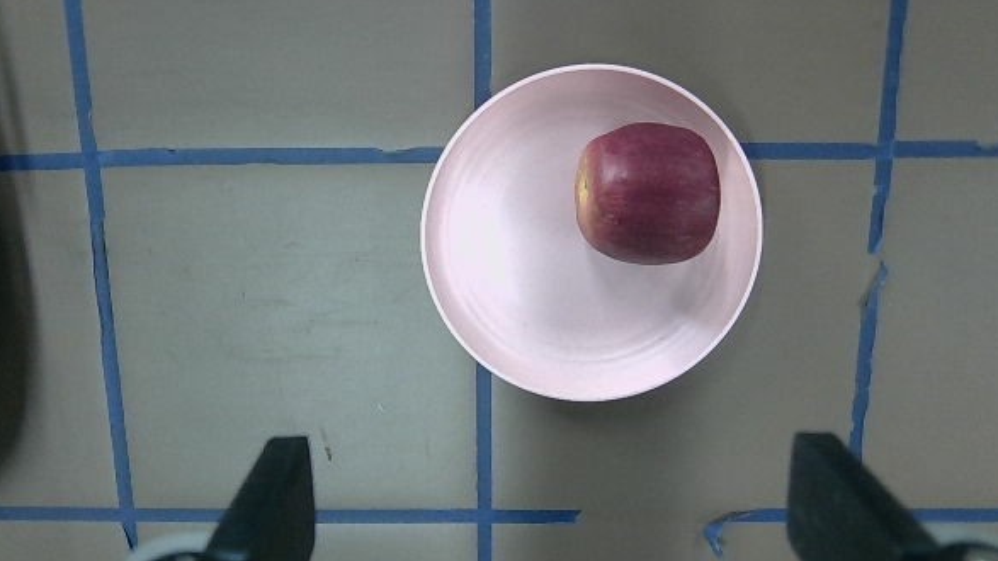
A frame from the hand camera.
distance from fingertips to the plate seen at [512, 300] - 33 cm
